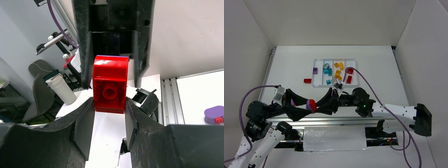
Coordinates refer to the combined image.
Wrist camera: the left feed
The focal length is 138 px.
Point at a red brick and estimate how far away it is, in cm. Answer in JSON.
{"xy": [109, 84], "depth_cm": 12.9}
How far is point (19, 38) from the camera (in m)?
2.37
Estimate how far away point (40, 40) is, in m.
2.40
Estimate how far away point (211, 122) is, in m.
0.41
